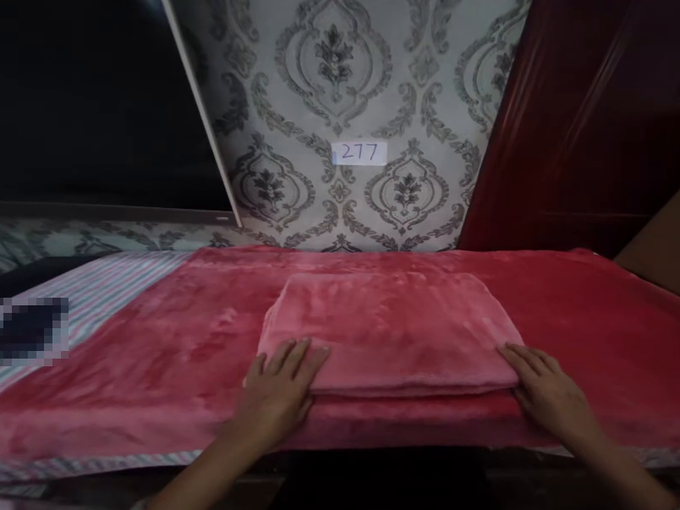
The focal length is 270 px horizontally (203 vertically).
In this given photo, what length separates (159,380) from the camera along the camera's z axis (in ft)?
1.36

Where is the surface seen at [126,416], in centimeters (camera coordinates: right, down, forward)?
(-27.3, 27.7, 37.9)

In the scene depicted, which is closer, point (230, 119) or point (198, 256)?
point (230, 119)

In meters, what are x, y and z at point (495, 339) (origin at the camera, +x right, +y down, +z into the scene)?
(0.249, 0.177, 0.392)

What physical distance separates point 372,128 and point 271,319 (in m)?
0.56

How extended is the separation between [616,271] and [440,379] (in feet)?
2.26

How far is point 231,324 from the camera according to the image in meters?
0.51

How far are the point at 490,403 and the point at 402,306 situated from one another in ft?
0.71

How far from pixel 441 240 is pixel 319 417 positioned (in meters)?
0.65

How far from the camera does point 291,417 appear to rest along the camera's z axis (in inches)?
12.03

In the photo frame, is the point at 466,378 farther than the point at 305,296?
No

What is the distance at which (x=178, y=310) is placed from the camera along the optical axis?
565 millimetres

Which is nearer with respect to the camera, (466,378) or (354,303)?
(466,378)

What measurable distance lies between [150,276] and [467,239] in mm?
825

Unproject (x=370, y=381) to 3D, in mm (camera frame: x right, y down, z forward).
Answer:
(40, 214, 333)

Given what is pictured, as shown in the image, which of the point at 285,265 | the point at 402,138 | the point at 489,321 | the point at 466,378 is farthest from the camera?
the point at 285,265

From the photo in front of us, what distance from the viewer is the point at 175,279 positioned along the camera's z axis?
0.68m

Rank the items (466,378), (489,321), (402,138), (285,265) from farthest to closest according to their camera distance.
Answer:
(285,265)
(402,138)
(489,321)
(466,378)

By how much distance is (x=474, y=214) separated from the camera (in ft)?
2.31

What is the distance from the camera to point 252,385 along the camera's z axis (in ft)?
1.11

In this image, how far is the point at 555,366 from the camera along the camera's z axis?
1.061 feet

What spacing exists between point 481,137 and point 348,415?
753 mm

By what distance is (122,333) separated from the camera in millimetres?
512
